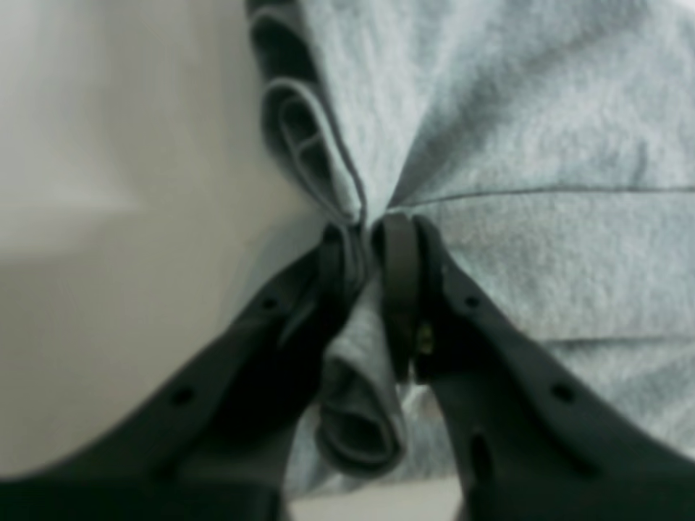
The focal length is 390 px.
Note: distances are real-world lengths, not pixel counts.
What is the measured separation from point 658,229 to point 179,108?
16.1 centimetres

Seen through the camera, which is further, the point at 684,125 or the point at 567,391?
the point at 684,125

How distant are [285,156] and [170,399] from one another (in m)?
0.073

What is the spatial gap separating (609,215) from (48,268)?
0.565 ft

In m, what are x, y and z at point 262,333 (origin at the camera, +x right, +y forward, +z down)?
(-0.016, 0.077, 0.014)

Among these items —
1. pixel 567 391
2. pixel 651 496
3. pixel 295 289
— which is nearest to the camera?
pixel 651 496

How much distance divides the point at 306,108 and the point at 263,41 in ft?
0.079

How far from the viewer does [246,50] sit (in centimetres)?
11.7

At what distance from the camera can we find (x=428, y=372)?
9.6cm

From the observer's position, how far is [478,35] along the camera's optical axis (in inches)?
4.60

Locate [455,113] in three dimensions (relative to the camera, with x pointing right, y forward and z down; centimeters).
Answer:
(3.3, 11.7, -4.5)

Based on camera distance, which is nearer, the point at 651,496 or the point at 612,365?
the point at 651,496

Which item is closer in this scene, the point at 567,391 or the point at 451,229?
the point at 567,391

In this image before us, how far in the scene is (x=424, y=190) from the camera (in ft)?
0.380

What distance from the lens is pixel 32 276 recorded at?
0.115 m

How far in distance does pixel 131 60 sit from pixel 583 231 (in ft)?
0.473

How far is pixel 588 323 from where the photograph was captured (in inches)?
4.98

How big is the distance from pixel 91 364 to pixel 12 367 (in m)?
0.020

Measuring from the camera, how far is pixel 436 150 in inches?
4.59

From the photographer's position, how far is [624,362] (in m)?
0.135

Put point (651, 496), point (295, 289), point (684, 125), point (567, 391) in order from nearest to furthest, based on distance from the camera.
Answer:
1. point (651, 496)
2. point (567, 391)
3. point (295, 289)
4. point (684, 125)

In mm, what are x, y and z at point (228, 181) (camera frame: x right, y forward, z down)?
(-35, 120, -23)

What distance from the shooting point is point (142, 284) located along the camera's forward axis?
0.119 metres
